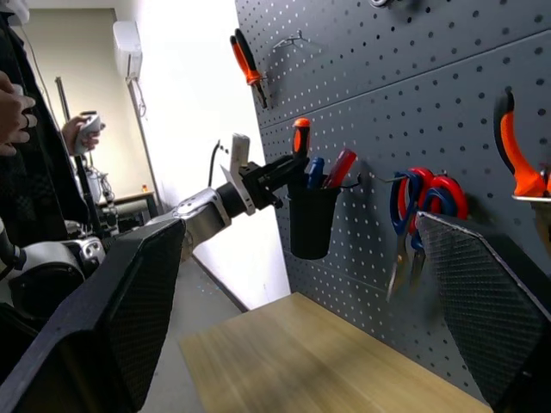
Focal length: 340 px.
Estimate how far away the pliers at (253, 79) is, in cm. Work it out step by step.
Actual size ~ 15.4 cm
Edges: (235, 34), (266, 108)
Size in pixels = sqrt((266 - 235)**2 + (108 - 34)**2) = 80 px
Depth = focal length * actual size / size in pixels = 340 * 15.4 / 80 = 65.5 cm
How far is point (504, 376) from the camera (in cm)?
6.8
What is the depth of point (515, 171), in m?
0.261
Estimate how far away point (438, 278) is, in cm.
9.4
